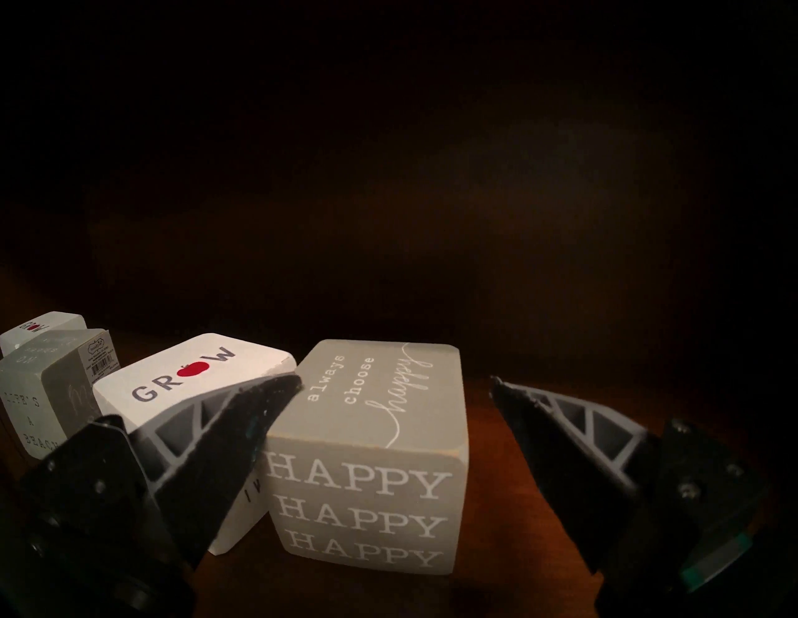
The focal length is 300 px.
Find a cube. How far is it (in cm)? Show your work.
Pixel: (364, 464)
Edges: (266, 442), (468, 462)
Span in the image = √((468 − 266)² + (462 − 442)²) = 203 px
Real span ≈ 6.0 cm
Depth = focal length × real span ÷ span in the image = 300 × 6.0 ÷ 203 = 8.9 cm
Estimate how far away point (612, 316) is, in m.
0.258
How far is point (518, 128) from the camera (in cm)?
23.5
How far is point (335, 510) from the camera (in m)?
0.096
